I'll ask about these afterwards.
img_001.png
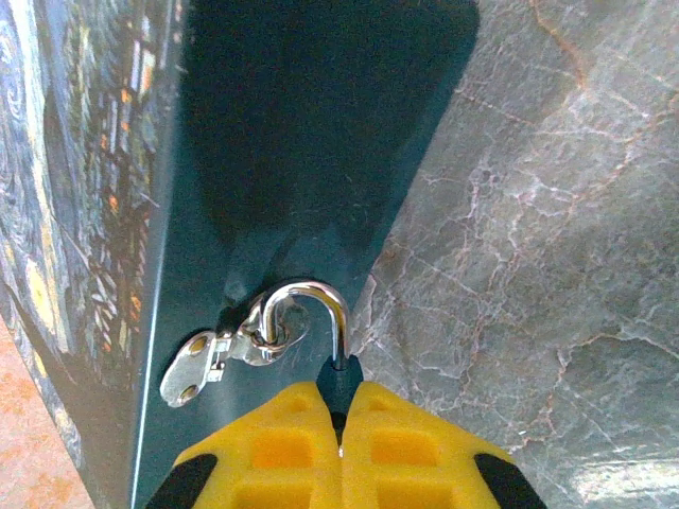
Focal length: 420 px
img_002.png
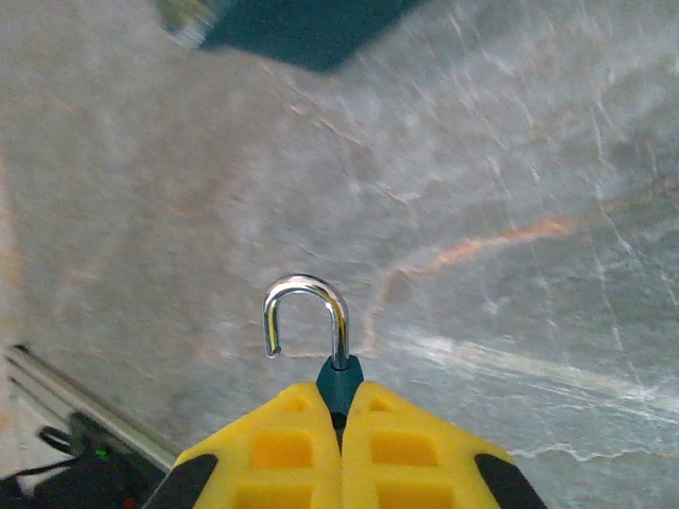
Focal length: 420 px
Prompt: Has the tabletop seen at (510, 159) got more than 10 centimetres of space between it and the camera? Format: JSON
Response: {"value": true}

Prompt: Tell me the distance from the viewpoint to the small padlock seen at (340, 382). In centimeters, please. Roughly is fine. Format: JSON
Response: {"value_cm": 9}

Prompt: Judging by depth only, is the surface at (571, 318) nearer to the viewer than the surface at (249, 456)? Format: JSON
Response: {"value": false}

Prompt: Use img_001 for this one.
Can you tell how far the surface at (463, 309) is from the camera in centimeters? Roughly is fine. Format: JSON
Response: {"value_cm": 11}

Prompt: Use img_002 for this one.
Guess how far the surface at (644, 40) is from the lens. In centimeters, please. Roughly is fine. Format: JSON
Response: {"value_cm": 12}

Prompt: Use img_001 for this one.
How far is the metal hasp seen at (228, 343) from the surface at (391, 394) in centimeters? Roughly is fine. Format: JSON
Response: {"value_cm": 4}

